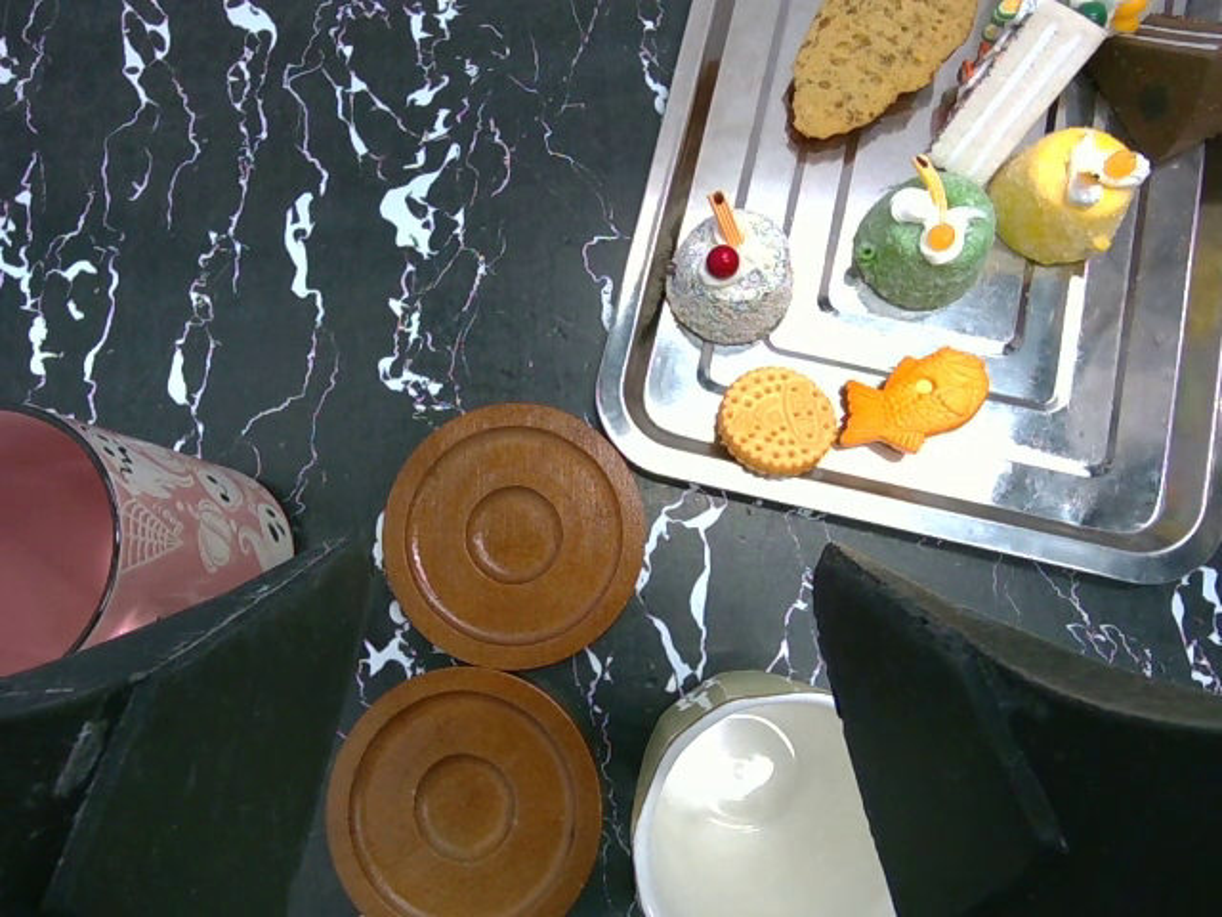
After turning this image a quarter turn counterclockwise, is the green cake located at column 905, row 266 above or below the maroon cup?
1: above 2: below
1

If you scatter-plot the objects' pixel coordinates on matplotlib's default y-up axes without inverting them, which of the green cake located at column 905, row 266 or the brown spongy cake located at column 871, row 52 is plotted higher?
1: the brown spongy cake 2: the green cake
2

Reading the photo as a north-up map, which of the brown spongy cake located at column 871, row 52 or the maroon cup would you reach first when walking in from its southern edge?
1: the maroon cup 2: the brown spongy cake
1

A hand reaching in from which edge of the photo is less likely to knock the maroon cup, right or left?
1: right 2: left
1

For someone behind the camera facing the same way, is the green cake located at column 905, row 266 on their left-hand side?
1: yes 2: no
2

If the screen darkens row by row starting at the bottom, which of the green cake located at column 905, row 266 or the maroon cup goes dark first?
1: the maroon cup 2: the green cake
1

